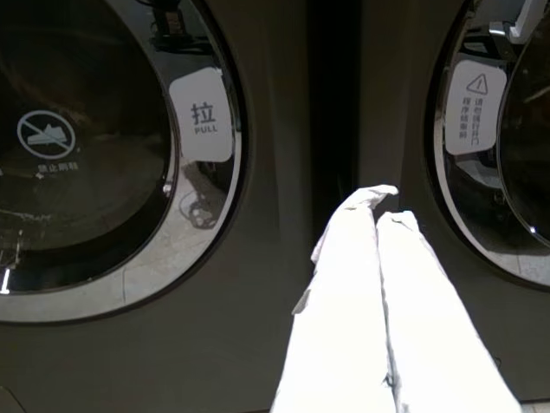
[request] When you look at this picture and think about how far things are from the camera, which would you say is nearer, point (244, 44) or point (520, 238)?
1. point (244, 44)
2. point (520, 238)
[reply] 1. point (244, 44)
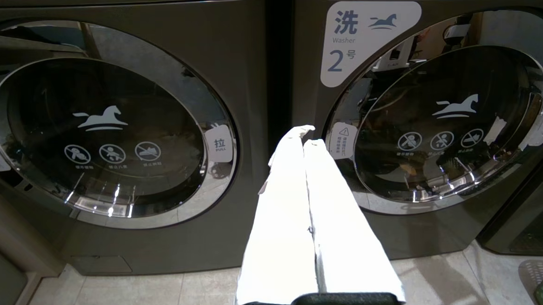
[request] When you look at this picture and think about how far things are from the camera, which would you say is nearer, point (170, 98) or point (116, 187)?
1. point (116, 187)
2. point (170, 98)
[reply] 2. point (170, 98)
